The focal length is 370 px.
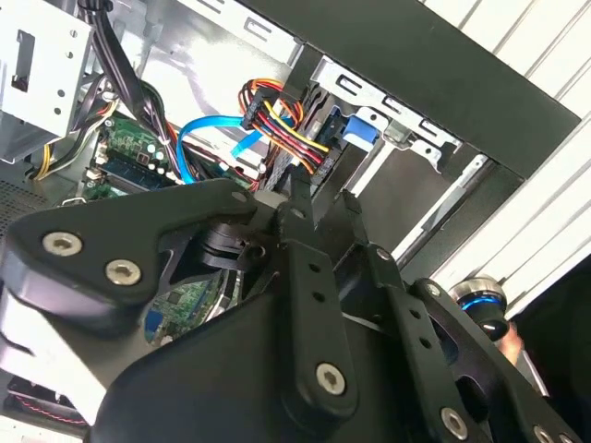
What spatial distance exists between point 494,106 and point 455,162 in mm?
32

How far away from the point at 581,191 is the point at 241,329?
446 millimetres

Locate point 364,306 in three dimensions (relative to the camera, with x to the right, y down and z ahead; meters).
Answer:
(0.021, 0.025, 0.107)

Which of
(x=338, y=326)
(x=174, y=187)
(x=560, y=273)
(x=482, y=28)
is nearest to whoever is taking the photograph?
(x=338, y=326)

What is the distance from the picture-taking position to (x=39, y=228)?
6.6 cm

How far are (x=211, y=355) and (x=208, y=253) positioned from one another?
0.140 ft

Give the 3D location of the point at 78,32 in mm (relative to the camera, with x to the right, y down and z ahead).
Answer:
(-98, -85, 165)

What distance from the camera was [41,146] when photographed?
0.762 feet

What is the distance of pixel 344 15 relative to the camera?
0.15 metres

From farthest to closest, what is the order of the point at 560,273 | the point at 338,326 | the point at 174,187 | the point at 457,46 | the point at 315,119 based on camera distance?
1. the point at 560,273
2. the point at 315,119
3. the point at 457,46
4. the point at 174,187
5. the point at 338,326

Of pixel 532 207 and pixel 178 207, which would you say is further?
pixel 532 207

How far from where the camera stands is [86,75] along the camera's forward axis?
0.26 meters

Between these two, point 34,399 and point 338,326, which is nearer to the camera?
point 338,326

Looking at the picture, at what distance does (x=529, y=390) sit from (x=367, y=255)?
0.05m

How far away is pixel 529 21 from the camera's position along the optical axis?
0.31m

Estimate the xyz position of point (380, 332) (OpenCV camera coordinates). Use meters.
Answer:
(0.022, 0.028, 0.091)

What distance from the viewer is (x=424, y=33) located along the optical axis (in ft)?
0.50

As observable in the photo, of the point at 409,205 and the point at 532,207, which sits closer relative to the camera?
the point at 409,205

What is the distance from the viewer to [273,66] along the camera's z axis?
1.055 feet

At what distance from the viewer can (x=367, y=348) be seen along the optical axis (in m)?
0.08

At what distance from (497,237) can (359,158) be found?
29.4 centimetres

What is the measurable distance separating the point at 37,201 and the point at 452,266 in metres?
0.45

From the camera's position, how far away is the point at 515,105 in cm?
16.7
